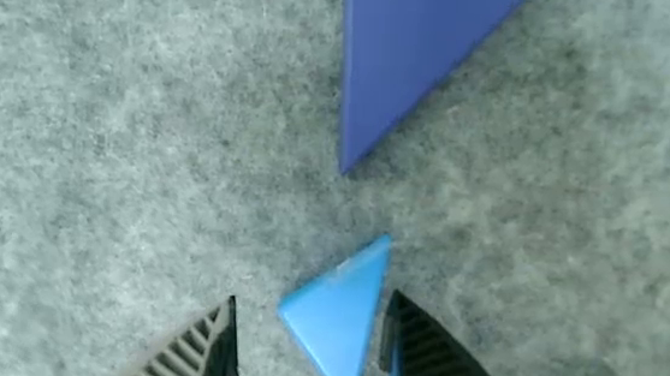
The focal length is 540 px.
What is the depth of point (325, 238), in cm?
14.4
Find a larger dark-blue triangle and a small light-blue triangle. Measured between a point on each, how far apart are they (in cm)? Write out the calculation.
Larger dark-blue triangle: at (416, 35), depth ≈ 12.4 cm
Small light-blue triangle: at (339, 316), depth ≈ 14.0 cm
Difference in the image plane ≈ 6.8 cm
Depth difference = 14.0 − 12.4 = 1.6 cm
Straight-line distance = √(difference in the image plane² + depth difference²) = √(6.8² + 1.6²) = 7.0 cm
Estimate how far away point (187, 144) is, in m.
0.139
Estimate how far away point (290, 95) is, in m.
0.137
